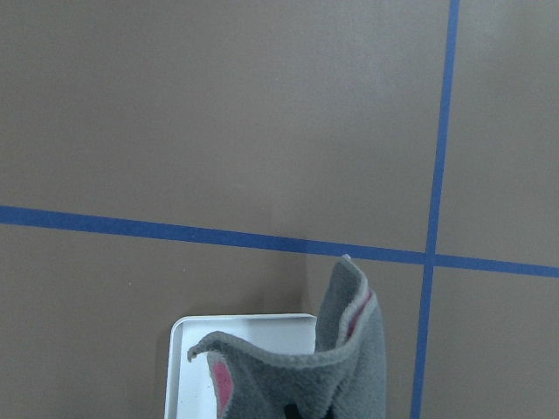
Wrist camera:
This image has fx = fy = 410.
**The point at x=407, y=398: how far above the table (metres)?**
0.000 m

